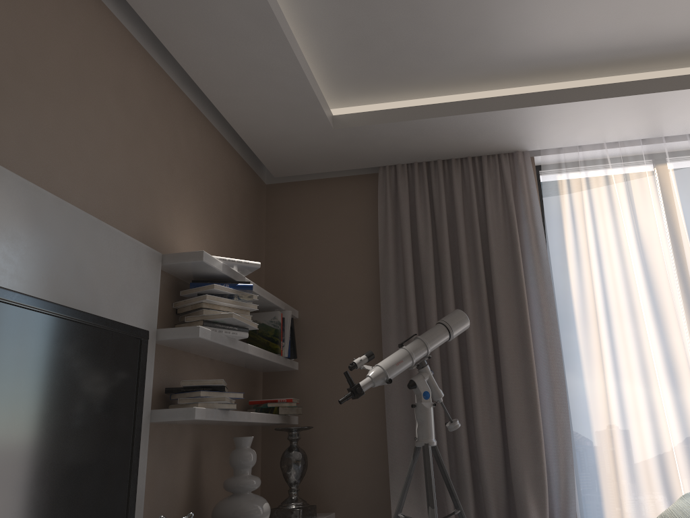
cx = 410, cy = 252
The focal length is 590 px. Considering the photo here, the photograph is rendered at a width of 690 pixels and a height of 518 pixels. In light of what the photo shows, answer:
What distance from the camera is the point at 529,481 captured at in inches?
122

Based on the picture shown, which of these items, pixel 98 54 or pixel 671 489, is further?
pixel 671 489

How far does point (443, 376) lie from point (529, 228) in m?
1.03

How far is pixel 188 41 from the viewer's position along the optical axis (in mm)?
2625

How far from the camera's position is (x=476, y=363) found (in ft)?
11.1

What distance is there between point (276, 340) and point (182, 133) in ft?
4.02

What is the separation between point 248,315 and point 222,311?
5.7 inches

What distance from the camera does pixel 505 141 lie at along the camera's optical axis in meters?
3.69

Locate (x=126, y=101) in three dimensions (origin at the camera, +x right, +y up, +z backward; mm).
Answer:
(-1183, 631, -2471)

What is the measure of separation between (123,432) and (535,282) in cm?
235

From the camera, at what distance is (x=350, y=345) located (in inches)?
146

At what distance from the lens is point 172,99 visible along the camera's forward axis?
287 centimetres

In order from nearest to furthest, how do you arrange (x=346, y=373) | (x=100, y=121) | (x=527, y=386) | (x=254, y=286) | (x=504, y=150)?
(x=100, y=121)
(x=346, y=373)
(x=254, y=286)
(x=527, y=386)
(x=504, y=150)

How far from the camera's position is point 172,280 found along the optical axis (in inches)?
107

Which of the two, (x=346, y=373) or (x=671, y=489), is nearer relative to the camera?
(x=346, y=373)

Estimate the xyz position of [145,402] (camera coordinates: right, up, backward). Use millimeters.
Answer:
(-1042, -586, -2330)

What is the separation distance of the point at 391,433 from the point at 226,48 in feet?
7.23

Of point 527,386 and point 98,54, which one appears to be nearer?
point 98,54

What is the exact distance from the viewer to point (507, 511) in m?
3.14

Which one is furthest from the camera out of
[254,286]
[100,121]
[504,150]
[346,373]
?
[504,150]

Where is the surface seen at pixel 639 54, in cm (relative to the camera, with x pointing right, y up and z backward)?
(124, 107, -320)

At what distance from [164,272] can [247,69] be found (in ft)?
3.40

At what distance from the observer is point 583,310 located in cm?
351
